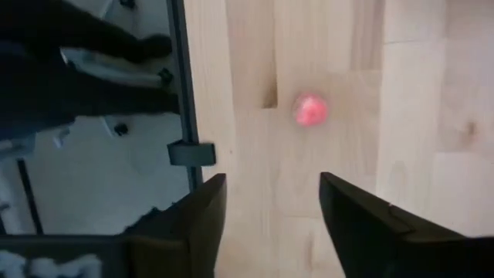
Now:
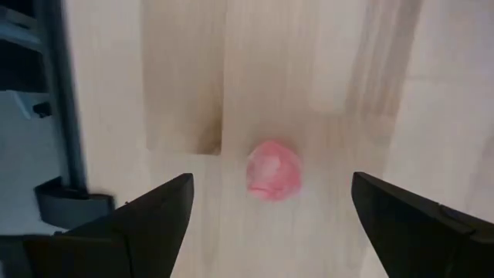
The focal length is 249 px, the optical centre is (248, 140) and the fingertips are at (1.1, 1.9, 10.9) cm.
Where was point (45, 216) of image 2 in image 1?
[172, 161]
